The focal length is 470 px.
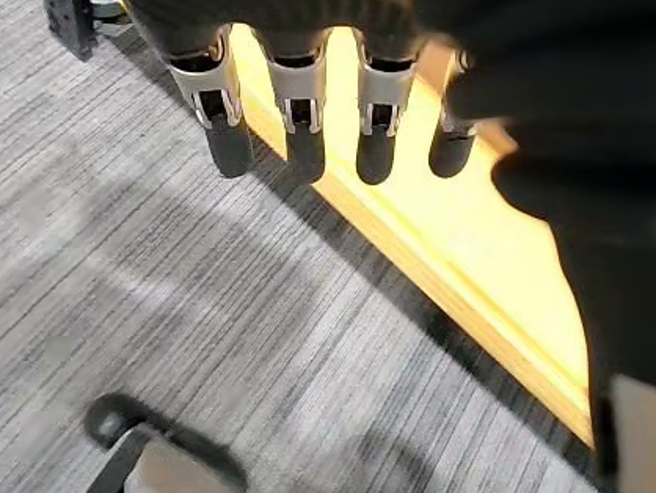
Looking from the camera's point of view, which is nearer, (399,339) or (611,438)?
(611,438)

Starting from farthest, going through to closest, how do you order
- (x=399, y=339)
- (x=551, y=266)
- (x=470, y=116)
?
(x=399, y=339), (x=551, y=266), (x=470, y=116)

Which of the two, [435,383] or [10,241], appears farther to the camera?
[435,383]

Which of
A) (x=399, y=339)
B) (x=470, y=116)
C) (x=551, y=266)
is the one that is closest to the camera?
(x=470, y=116)

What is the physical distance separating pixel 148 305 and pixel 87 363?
3.13 inches

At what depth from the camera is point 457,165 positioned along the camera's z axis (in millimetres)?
163

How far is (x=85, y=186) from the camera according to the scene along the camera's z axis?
51.4 cm

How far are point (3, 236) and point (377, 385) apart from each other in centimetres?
43.7

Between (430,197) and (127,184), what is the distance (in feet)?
1.083

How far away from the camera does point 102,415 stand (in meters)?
0.472

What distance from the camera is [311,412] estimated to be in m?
0.545

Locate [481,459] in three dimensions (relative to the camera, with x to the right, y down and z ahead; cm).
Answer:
(19.9, 27.6, 61.0)

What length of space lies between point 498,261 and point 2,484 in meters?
0.503

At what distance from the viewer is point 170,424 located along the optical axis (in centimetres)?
49.2

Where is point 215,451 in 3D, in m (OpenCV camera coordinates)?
(-0.118, 0.216, 0.501)

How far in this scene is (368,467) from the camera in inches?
21.79

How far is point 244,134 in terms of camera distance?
159mm

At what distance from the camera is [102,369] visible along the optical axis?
1.581 ft

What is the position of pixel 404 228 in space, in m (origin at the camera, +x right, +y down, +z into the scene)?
(0.069, -0.016, 0.427)

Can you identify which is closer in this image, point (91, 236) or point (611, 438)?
point (611, 438)

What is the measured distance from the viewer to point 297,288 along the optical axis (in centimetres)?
57.2

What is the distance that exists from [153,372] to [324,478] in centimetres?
22.3

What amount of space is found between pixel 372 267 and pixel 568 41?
573mm
